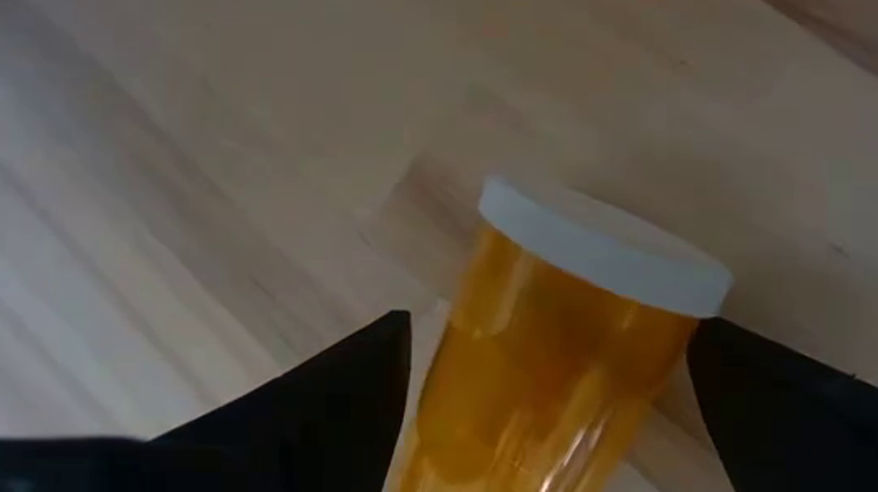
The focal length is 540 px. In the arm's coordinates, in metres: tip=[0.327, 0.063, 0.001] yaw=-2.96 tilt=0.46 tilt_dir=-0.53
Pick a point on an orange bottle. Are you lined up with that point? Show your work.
Orange bottle: at (551, 377)
Going straight down, the gripper lands at: (562, 339)
Error right in the picture ≈ 0.006 m (measured in the arm's xy plane; from this camera angle, the point appears left of the landing spot)
Error up in the picture ≈ 0.000 m
Picture right, in the arm's axes = (cos(yaw), sin(yaw)) = (cos(-2.96), sin(-2.96)) = (-0.984, -0.181)
Picture up, in the arm's axes = (-sin(yaw), cos(yaw)) = (0.181, -0.984)
Move = error right · picture right + error up · picture up = 0.006 · (-0.984, -0.181) + 0.000 · (0.181, -0.984) = (-0.006, -0.001) m
Target = tip + move = (0.327, 0.063) + (-0.006, -0.001) = (0.321, 0.062) m
Length of the move = √((-0.006)² + (-0.001)²) = 0.006 m
Lined up (within 0.02 m)? 0.006 < 0.02, so yes
